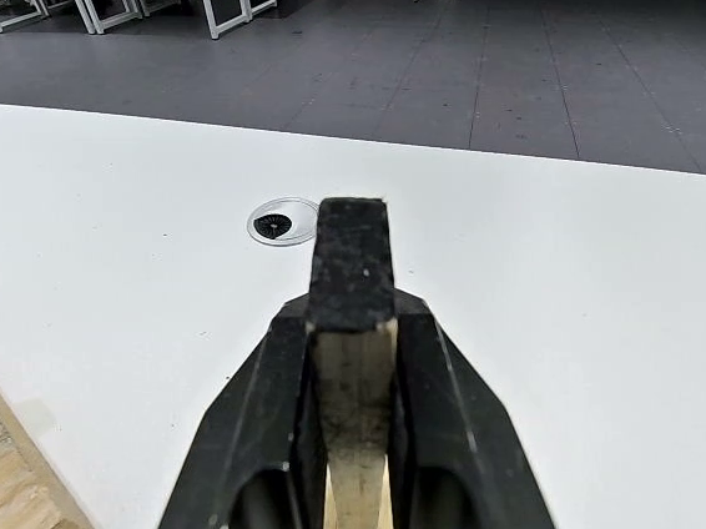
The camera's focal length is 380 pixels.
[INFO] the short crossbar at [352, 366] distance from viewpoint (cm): 6.3
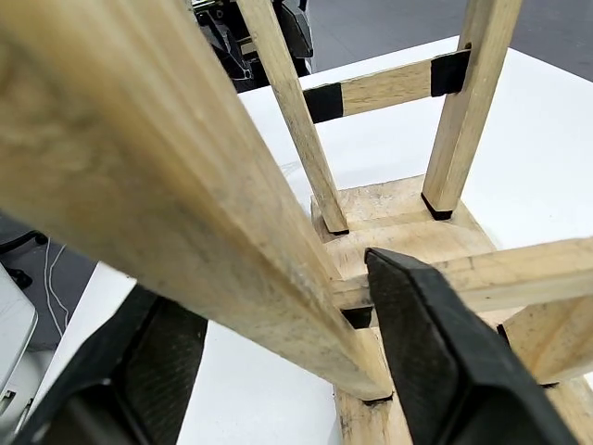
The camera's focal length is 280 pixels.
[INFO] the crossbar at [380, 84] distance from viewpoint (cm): 20.0
